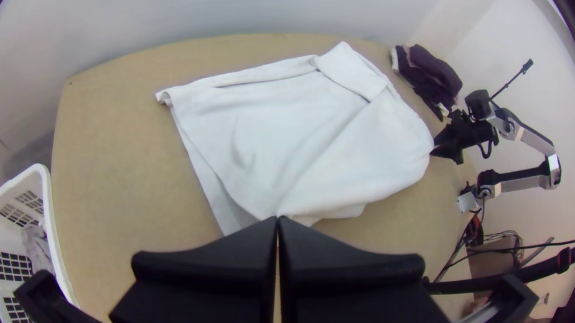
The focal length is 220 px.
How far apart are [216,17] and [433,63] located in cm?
71.4

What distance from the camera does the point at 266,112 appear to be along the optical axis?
0.39 m

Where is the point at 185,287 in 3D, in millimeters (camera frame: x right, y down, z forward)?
(-23, 29, 38)

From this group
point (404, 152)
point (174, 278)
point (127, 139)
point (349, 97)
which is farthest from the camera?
point (349, 97)

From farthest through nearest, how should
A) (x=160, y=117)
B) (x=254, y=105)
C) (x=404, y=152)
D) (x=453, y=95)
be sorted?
(x=453, y=95), (x=404, y=152), (x=254, y=105), (x=160, y=117)

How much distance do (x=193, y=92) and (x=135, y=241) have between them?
26.7cm

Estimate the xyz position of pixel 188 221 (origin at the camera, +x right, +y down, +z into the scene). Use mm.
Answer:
(-139, 85, 272)

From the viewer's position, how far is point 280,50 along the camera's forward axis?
0.50 meters

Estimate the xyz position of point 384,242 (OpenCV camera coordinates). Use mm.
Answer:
(184, 151, 355)

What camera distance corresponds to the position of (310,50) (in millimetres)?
543

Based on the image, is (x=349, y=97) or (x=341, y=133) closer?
(x=341, y=133)

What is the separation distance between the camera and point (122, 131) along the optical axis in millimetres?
289

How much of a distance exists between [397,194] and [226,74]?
0.43 m

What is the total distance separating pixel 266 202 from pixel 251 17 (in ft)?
1.65

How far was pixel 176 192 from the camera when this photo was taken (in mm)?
283

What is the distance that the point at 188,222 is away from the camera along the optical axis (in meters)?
0.27

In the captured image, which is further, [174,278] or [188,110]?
[188,110]

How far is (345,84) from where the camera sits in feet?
1.63

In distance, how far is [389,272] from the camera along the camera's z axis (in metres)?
0.04

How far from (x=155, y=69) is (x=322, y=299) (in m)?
0.49

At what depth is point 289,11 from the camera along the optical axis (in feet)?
1.73

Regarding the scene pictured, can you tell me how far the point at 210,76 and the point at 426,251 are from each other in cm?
60.6

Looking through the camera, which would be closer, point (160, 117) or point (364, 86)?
point (160, 117)
